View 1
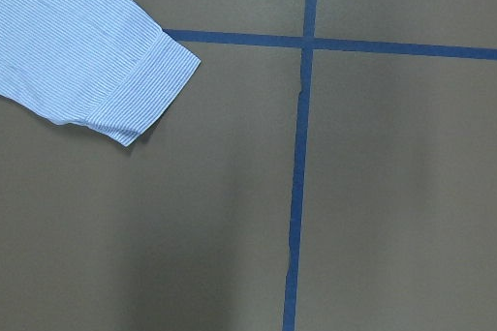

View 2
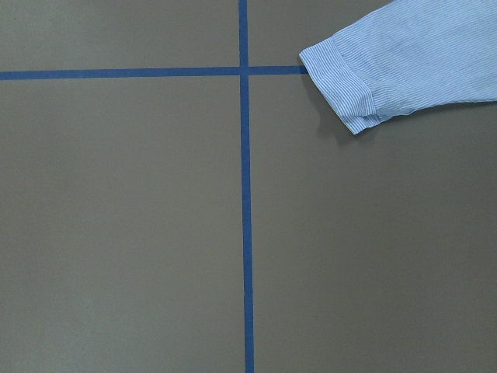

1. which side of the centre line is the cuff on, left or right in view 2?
right
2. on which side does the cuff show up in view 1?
left
